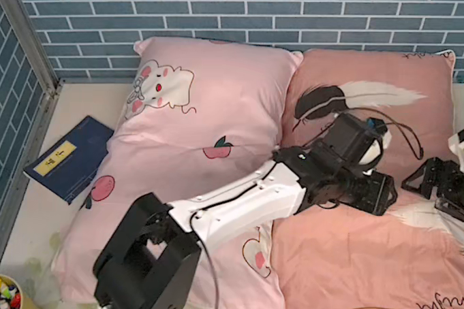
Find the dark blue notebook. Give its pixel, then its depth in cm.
(69, 167), 106.1 cm
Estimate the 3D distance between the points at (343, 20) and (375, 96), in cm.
19.2
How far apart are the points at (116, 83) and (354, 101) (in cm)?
58.8
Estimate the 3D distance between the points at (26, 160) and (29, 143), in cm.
4.7
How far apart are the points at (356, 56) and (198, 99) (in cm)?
39.6
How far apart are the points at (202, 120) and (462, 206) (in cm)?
51.4
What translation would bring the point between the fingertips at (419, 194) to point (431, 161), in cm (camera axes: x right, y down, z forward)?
-0.3, -6.3, -7.7
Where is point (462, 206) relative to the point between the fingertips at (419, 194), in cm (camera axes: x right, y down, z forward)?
4.0, 0.6, -9.6
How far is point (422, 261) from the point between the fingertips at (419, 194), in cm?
11.9
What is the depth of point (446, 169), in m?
0.78
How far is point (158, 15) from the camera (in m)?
1.13
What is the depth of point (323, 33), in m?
1.16
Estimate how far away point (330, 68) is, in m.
1.16
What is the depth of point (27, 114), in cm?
117.1
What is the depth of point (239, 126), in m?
1.02
